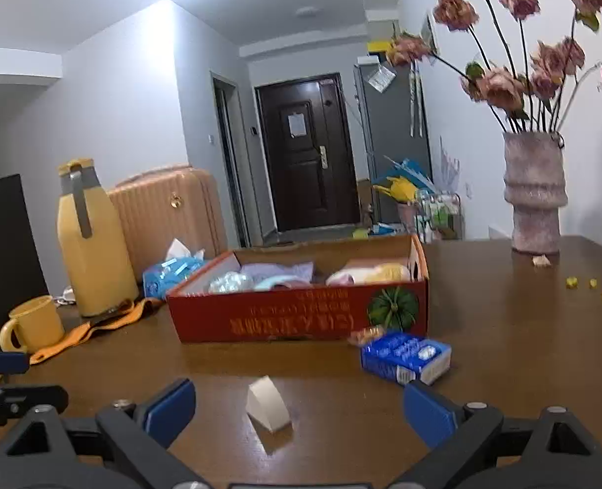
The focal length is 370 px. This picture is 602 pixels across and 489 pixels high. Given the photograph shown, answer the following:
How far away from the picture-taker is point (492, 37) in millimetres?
1099

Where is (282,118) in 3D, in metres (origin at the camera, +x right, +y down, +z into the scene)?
(-0.254, -1.754, 4.910)

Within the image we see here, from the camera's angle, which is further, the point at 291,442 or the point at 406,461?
the point at 291,442

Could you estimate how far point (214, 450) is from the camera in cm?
26.1

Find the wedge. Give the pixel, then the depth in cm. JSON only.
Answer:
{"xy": [268, 406], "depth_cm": 26.1}

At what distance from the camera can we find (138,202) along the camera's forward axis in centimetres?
75.0

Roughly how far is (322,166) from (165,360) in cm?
470.9

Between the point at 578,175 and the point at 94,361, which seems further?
the point at 578,175

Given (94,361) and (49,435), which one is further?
(94,361)

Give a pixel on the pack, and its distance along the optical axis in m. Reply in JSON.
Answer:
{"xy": [404, 356], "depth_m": 0.314}

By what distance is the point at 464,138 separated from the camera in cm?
185.0

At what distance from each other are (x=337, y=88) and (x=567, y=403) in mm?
4996

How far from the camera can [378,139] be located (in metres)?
3.110

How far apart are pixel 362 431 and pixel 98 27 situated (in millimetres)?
3896

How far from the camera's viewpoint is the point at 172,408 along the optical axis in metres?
0.106

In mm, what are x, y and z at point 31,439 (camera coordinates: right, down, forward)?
(-64, 43, 60)

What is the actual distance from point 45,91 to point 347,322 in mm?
4182

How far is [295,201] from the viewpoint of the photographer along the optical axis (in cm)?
513.2

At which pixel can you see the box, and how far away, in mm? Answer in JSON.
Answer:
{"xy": [300, 317], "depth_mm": 423}

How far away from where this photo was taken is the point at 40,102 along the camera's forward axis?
3.013 m
